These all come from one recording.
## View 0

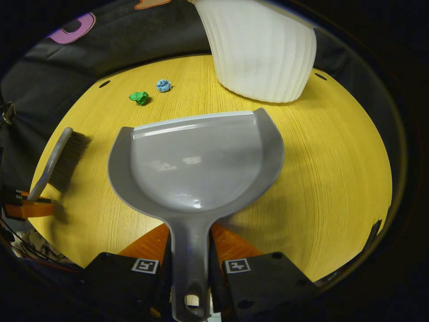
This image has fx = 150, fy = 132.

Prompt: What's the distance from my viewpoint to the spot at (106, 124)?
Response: It's 21.9 cm away.

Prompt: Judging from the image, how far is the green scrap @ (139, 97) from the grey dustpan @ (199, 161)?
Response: Looks like 18.9 cm.

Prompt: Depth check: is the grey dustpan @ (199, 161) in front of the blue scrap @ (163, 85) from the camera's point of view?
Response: Yes

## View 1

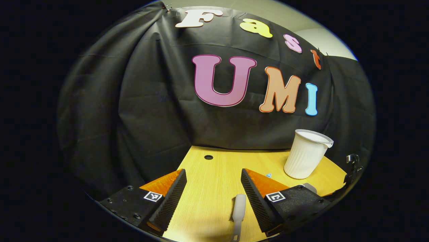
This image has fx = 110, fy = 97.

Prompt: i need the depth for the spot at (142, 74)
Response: I'd estimate 42.2 cm.

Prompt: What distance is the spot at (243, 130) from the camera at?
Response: About 63.7 cm.

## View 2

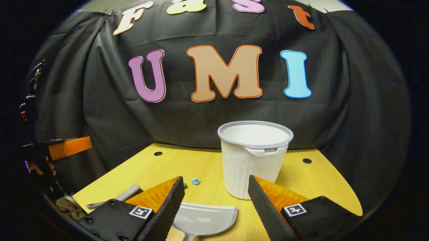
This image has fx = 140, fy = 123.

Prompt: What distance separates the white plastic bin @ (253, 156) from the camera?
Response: It's about 28.4 cm away.

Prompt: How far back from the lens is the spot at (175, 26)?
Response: That's 52.1 cm.

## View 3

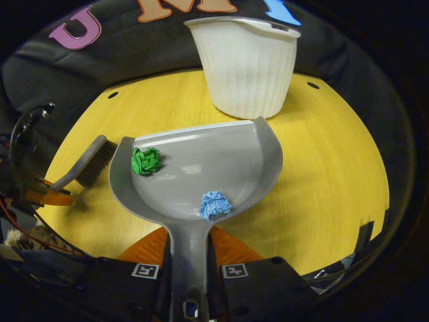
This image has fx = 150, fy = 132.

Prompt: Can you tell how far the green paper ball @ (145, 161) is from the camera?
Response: It's roughly 17.5 cm from the lens.

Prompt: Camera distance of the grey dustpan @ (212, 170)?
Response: About 17.6 cm from the camera.

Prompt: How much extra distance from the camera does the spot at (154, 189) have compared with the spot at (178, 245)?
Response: The spot at (154, 189) sits 6.6 cm further back.

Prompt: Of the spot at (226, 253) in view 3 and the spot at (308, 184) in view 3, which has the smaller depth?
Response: The spot at (226, 253) in view 3 is nearer the lens.

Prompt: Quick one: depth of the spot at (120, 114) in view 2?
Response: It's about 62.9 cm away.

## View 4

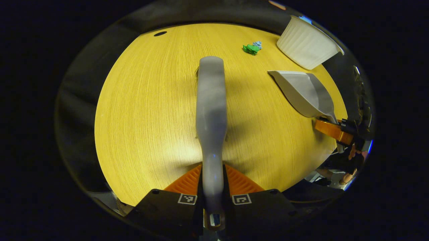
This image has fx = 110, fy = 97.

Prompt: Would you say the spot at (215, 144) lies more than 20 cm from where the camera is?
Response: No

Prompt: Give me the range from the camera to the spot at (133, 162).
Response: Roughly 13.2 cm from the viewpoint.

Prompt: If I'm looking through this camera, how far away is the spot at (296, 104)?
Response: Approximately 16.8 cm.

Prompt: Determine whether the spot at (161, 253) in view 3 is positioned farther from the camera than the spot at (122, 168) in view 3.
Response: No

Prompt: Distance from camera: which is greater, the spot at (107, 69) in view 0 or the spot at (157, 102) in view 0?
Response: The spot at (107, 69) in view 0 sits farther back.

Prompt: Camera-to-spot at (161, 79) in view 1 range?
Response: It's roughly 50.1 cm from the lens.

